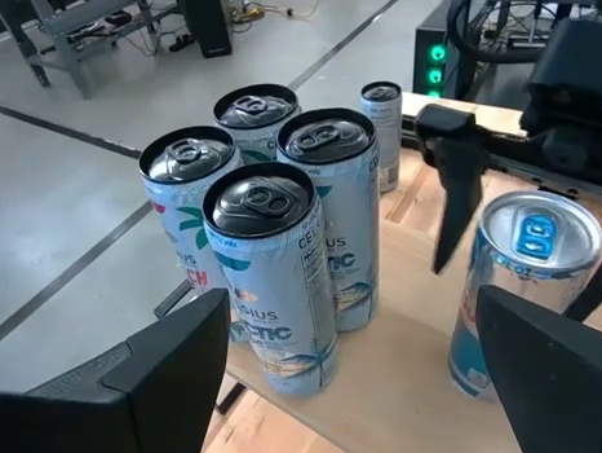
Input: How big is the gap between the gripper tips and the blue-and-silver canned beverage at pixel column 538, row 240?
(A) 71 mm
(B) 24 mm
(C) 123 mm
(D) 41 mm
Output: C
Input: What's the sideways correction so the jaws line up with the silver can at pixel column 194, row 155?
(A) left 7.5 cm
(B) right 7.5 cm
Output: A
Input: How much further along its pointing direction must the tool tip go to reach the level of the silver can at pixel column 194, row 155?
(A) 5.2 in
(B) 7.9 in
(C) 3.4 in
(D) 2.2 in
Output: A
